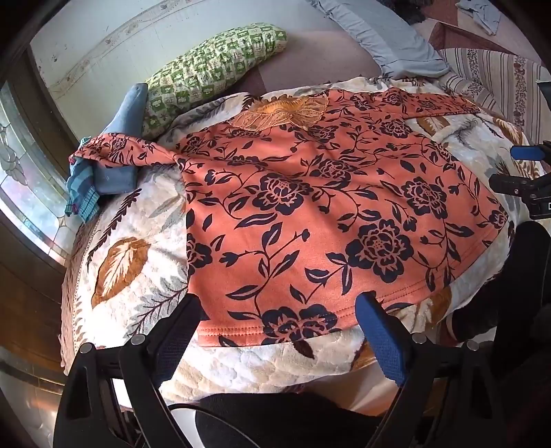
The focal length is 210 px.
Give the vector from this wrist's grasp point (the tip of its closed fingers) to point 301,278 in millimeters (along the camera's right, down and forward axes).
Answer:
(23, 9, 72)

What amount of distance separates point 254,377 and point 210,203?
21.3cm

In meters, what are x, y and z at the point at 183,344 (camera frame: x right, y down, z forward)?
(-0.044, 0.052, 0.083)

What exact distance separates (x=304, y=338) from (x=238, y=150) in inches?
12.60

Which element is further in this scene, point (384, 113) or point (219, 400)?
point (384, 113)

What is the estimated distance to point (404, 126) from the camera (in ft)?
1.106

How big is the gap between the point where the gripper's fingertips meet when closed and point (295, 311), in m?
0.067

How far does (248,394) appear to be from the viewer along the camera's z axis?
182 mm

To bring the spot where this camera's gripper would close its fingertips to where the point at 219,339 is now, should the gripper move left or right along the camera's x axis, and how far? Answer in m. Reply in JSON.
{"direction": "left", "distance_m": 0.051}

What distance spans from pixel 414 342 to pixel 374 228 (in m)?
0.165

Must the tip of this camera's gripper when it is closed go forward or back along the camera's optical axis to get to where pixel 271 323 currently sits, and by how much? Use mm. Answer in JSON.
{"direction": "forward", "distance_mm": 46}

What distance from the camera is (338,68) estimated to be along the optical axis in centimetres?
58.5

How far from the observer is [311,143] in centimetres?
32.9

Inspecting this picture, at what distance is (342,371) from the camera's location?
0.190 metres

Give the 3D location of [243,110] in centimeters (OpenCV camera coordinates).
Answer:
(-9.3, -33.9, 51.5)

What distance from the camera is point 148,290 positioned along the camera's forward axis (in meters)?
0.235

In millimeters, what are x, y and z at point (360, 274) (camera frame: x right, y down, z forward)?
(76, 38, 184)

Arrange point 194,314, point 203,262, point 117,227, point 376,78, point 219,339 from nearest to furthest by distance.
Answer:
point 194,314 → point 219,339 → point 203,262 → point 117,227 → point 376,78

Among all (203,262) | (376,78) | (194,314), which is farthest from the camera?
(376,78)

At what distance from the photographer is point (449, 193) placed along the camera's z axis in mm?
225

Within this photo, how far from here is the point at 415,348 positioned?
0.061 meters

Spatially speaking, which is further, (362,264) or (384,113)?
(384,113)

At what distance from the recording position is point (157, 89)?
44.4 centimetres

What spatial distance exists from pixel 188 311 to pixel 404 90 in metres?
0.792

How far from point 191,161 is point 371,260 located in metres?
0.309

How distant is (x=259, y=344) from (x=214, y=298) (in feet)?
0.208

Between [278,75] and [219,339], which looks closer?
[219,339]
